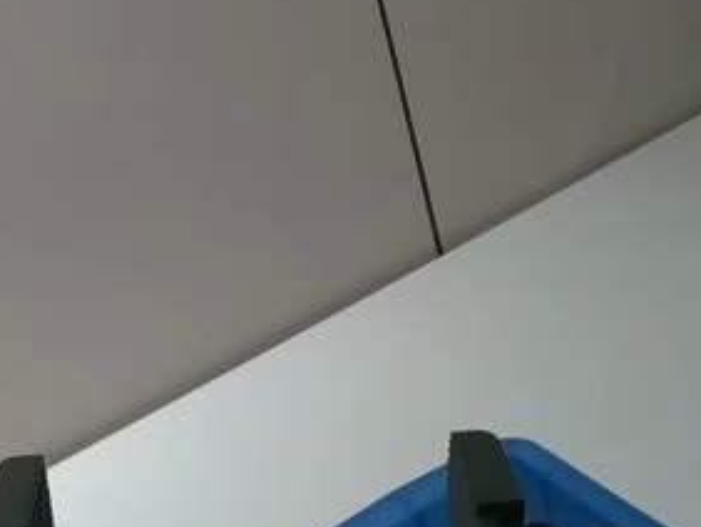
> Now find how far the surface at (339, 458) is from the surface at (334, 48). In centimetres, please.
24.2 cm.
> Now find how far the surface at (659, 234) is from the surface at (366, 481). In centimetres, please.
26.6 cm.
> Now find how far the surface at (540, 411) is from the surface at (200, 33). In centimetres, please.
26.9 cm.
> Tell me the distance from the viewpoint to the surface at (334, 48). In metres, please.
0.594 m.
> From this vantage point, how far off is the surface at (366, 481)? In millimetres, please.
493 mm.
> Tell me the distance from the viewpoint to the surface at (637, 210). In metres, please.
0.677 m.
